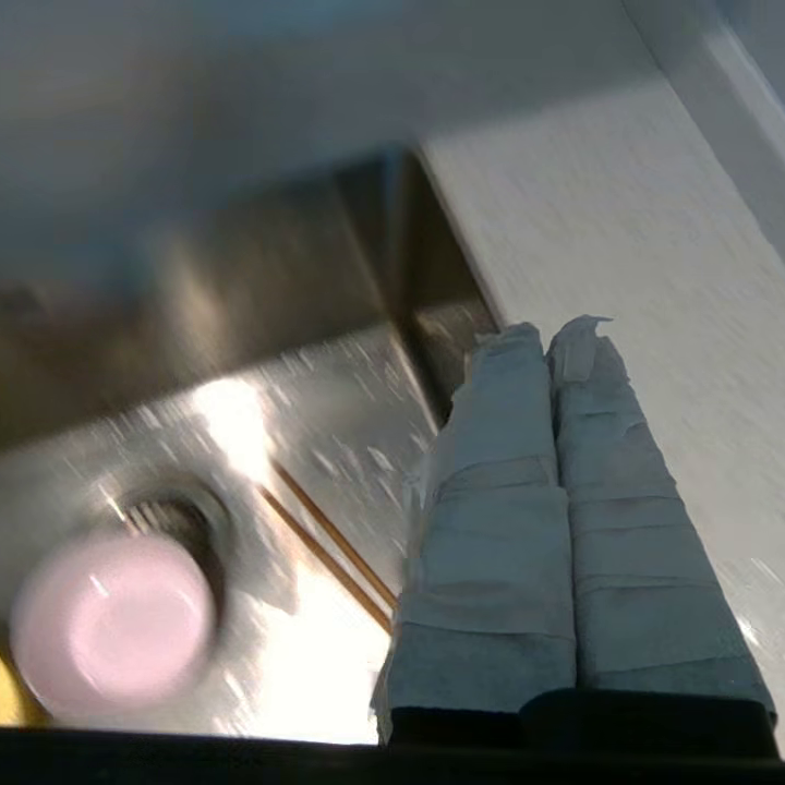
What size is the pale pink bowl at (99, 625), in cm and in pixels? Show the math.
Physical span ≈ 13.7 cm
Edges: (12, 647), (212, 599)
Span in the image = √((212 - 12)² + (647 - 599)²) = 206 px
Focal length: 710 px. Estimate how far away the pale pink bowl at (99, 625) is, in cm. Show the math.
Distance from the camera = focal length · physical span / span in the image = 710 · 13.7 / 206 = 47.2 cm
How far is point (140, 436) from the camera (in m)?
0.53
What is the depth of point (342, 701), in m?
0.49
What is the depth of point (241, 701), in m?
0.49
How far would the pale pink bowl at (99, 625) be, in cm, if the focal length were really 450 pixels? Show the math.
Distance from the camera = focal length · physical span / span in the image = 450 · 13.7 / 206 = 29.9 cm
